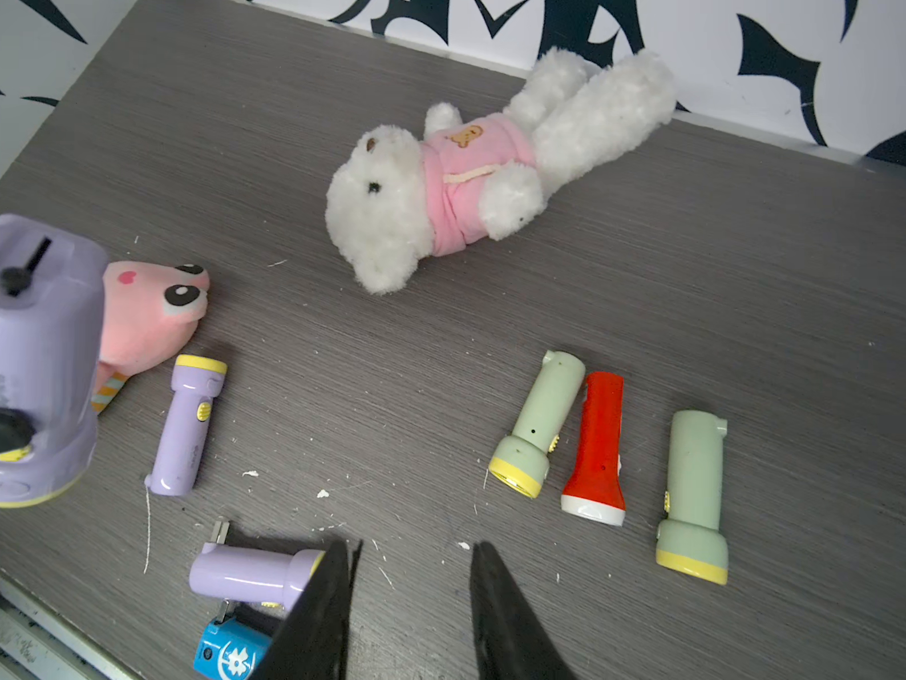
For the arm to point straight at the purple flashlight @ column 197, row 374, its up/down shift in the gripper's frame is 103 mm down.
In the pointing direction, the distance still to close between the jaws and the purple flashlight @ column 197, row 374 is 250 mm.
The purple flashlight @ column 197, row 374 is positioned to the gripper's left.
